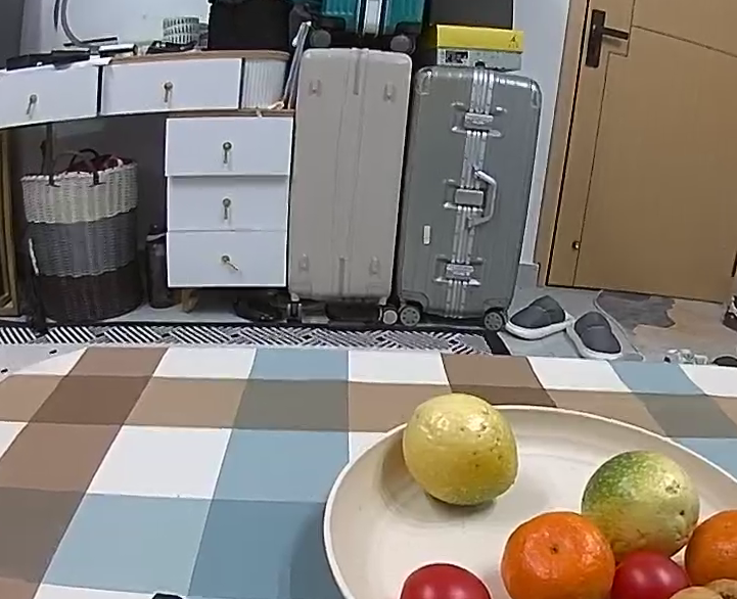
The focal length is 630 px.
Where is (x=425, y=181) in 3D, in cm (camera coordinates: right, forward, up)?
(14.6, 166.6, 31.8)

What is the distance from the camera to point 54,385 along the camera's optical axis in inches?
15.01

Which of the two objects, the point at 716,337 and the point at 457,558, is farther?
the point at 716,337

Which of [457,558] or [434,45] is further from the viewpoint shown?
[434,45]

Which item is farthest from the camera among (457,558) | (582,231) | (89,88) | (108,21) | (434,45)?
(582,231)

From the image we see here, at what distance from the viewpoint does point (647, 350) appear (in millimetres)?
1703

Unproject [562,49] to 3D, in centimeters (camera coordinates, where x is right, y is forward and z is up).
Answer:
(63.7, 201.7, 90.2)

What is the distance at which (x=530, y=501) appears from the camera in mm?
276

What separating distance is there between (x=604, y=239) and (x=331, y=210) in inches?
43.74

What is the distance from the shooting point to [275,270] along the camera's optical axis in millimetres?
1752

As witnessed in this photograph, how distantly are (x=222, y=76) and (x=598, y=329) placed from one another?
1229mm

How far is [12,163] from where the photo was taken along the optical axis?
1740mm

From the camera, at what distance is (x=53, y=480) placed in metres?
0.28

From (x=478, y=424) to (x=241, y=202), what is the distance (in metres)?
1.51

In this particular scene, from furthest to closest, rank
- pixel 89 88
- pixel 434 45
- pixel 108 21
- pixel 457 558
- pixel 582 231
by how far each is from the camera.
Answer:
pixel 582 231 → pixel 108 21 → pixel 434 45 → pixel 89 88 → pixel 457 558

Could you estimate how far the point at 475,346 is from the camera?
5.409 feet

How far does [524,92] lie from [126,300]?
124.9 cm

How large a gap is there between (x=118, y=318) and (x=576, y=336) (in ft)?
4.35

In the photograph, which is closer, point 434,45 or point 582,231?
point 434,45

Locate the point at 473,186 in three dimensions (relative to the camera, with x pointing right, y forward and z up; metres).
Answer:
(0.272, 1.649, 0.306)

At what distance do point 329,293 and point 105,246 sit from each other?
662 millimetres

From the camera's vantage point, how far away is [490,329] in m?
1.76

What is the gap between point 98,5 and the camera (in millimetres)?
1832
